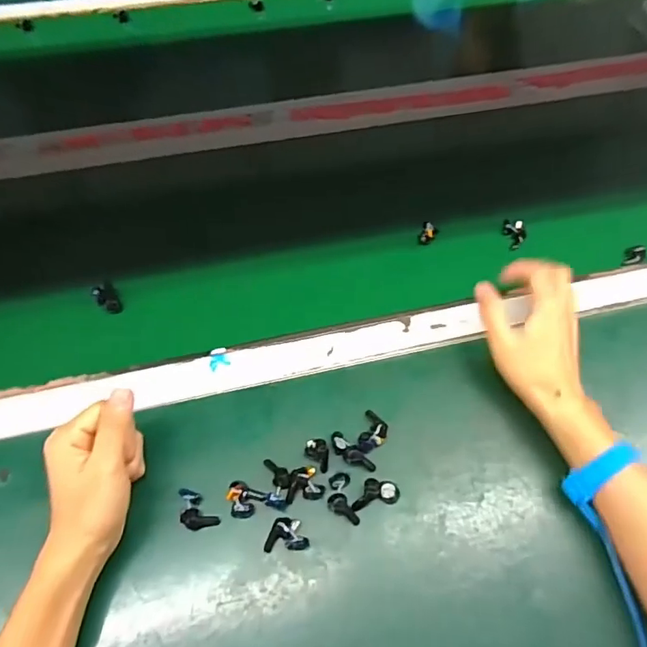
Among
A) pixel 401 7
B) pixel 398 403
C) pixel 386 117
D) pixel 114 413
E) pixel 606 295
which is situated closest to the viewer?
pixel 114 413

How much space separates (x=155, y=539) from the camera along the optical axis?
420 mm

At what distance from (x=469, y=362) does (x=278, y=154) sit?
1.655 feet

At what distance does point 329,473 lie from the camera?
44.1cm

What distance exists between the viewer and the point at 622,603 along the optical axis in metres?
0.39

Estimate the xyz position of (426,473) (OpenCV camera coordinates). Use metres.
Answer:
(0.091, 0.132, 0.450)

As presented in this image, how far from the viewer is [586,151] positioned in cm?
83.8

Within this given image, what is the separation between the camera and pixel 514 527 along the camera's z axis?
1.399ft

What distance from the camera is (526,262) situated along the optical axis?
0.49 m

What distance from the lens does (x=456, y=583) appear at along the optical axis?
1.323 feet

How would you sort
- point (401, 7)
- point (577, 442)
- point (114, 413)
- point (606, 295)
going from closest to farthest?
point (114, 413) < point (577, 442) < point (606, 295) < point (401, 7)

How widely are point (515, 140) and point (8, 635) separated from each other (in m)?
0.87

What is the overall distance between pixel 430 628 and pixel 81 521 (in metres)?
0.27

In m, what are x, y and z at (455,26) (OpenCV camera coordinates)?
(0.372, -0.835, 1.436)

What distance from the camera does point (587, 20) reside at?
134.3cm

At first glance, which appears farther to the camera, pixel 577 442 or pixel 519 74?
pixel 519 74

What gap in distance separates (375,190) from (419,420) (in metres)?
0.52

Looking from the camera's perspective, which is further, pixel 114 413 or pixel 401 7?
pixel 401 7

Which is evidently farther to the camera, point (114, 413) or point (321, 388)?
point (321, 388)

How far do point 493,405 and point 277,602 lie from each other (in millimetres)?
254

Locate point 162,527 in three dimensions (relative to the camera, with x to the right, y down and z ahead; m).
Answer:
(-0.134, 0.169, 0.423)

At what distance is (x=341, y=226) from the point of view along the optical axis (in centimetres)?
90.1

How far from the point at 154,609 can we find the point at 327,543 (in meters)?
0.14
